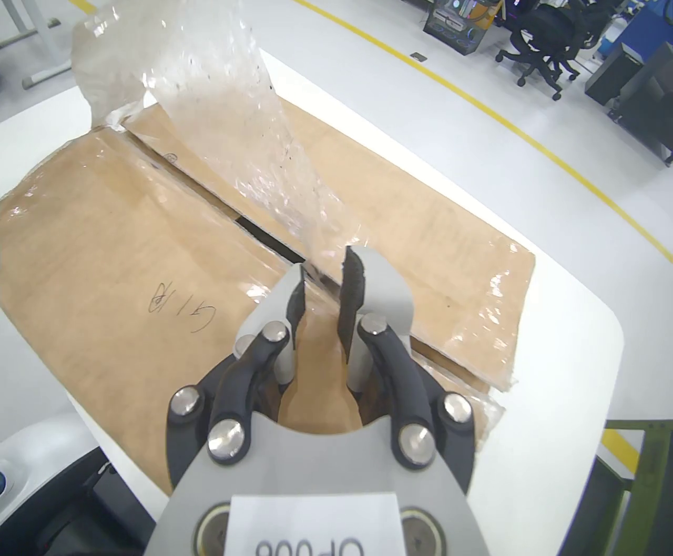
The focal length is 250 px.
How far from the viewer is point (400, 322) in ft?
0.303

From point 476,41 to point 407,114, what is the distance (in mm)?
1296

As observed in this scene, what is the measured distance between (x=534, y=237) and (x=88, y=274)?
1655 millimetres

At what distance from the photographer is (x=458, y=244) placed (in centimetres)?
17.5

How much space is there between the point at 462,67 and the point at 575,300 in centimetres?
236.4

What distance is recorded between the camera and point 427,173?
0.438 meters

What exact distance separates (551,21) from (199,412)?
123.75 inches

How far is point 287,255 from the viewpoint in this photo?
0.511 ft

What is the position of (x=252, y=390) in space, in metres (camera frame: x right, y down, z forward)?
(-0.020, 0.033, 0.069)

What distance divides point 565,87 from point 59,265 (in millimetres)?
3568

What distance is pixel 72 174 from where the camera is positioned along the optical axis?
6.18 inches

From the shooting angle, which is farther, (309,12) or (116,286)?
(309,12)

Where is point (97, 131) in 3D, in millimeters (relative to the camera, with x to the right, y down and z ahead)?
(-165, -101, 173)

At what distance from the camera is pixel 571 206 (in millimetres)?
1390

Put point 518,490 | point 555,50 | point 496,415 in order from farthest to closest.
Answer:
point 555,50, point 518,490, point 496,415

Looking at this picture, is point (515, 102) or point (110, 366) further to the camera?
point (515, 102)

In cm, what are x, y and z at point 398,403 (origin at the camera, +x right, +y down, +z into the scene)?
(1.9, 3.5, 6.5)

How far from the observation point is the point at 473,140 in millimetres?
1498

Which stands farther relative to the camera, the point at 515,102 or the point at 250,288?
the point at 515,102

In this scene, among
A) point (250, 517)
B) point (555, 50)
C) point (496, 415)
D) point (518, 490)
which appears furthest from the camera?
point (555, 50)

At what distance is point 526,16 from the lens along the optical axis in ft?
5.838

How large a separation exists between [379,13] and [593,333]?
9.783ft

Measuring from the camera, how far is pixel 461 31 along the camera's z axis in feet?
6.294
